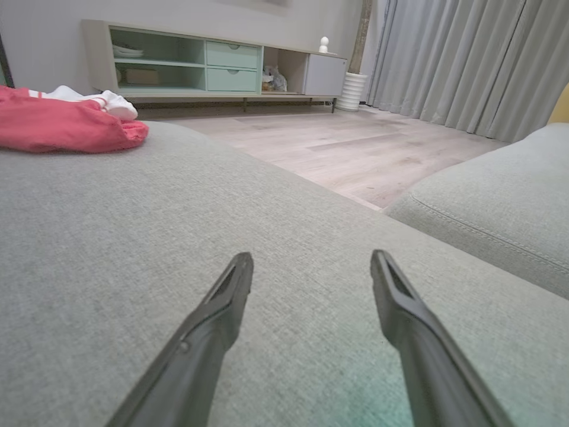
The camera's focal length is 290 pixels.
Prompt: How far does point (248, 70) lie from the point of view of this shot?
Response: About 2.17m.

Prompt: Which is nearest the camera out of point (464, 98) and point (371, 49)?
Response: Point (464, 98) is nearer the lens.

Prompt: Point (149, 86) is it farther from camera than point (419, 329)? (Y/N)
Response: Y.

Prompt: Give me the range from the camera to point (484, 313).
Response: That's 0.14m.

